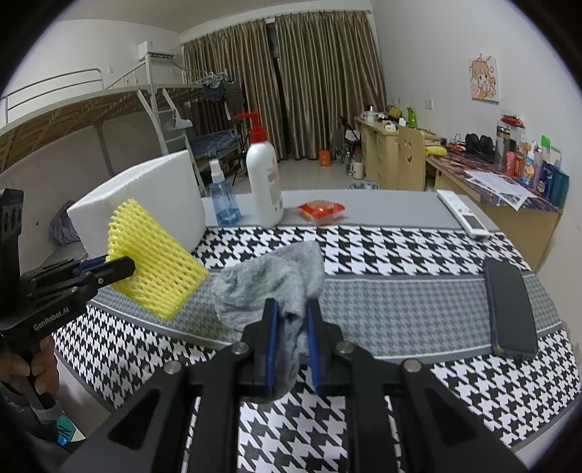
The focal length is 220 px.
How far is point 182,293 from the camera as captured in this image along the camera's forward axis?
0.581 ft

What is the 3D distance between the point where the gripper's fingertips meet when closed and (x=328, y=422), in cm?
10.7

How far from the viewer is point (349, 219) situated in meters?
0.383

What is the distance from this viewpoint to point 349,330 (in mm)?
209

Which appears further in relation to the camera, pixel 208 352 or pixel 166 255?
pixel 208 352

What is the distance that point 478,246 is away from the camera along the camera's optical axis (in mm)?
277

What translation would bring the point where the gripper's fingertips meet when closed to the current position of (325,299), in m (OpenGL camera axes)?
(0.038, -0.022, -0.118)

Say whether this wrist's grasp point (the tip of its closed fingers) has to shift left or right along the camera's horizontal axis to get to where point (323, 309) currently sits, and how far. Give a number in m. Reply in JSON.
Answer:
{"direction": "right", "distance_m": 0.034}

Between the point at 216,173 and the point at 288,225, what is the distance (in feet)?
0.529

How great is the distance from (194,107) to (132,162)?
1.797 metres

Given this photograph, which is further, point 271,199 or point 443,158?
point 443,158

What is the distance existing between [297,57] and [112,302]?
3891 millimetres

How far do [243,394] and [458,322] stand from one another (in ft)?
0.776

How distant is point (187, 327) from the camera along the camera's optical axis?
0.230 metres

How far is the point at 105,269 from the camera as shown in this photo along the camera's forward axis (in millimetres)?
135

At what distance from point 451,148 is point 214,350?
1.323 m

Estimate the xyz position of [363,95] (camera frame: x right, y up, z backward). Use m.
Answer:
(1.156, 2.452, -2.833)

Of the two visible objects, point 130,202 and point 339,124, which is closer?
point 130,202

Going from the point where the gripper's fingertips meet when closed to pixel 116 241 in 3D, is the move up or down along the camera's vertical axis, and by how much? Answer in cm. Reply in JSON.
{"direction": "up", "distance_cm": 4.2}

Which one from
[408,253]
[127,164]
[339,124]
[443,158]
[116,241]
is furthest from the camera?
[339,124]

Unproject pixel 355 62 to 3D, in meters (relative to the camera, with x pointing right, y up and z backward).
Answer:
(1.016, 2.924, -2.505)

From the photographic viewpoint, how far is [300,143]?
3480 mm

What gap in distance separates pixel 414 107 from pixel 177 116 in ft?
8.110

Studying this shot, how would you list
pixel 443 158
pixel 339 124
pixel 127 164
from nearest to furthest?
1. pixel 443 158
2. pixel 127 164
3. pixel 339 124

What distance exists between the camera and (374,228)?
1.158 feet

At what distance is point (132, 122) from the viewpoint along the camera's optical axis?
207.1 centimetres

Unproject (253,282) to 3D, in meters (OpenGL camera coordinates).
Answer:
(-0.024, -0.021, -0.136)
